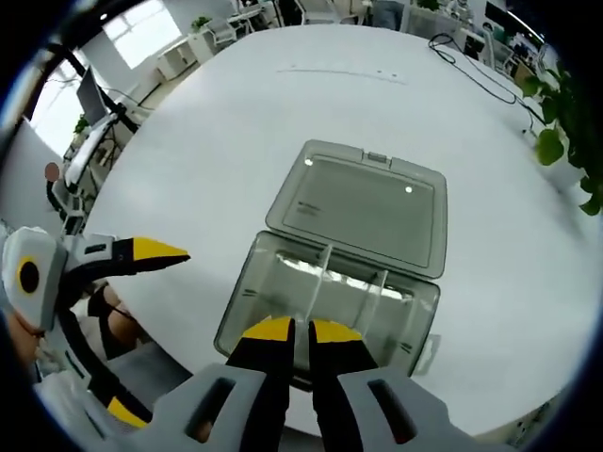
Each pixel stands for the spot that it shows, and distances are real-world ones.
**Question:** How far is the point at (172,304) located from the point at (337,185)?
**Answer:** Around 249 millimetres, point to point.

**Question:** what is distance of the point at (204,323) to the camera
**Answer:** 193 millimetres, roughly.

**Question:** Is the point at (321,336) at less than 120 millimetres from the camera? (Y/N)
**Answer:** Y

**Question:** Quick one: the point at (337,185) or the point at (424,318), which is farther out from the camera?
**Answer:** The point at (337,185), by depth.

